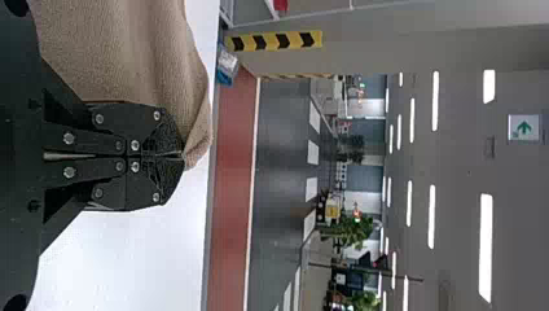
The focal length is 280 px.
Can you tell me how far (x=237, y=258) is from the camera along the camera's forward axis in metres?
2.926

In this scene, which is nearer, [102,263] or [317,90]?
[102,263]

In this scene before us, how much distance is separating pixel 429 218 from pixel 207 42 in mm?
6623

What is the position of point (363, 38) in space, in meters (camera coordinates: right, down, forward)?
(0.608, -0.835, 2.015)

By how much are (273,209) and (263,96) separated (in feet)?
5.485

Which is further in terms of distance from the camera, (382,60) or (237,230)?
(237,230)

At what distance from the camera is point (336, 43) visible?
6.883ft

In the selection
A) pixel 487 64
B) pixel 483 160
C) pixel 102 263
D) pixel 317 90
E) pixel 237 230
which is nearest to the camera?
pixel 102 263

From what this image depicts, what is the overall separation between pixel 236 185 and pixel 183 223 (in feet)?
7.790

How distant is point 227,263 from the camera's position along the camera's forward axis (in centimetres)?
271.6

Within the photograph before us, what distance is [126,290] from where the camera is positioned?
14.21 inches

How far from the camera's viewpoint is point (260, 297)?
12.141 feet

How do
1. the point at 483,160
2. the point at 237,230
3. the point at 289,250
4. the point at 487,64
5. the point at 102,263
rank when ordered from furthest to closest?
the point at 289,250 → the point at 483,160 → the point at 237,230 → the point at 487,64 → the point at 102,263

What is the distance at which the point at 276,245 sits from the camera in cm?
433.3

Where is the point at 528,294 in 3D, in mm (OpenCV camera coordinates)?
(2346, 1317, 2626)

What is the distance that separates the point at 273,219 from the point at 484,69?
10.116 feet

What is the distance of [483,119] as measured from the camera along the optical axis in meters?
3.680

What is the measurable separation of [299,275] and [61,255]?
21.208 ft

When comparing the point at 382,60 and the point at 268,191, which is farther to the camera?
the point at 268,191

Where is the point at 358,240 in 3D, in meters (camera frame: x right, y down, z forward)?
(2.460, 2.671, 8.709)

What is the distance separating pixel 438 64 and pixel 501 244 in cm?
222.3

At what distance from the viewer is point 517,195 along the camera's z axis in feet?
9.399

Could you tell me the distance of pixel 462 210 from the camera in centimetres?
427.5
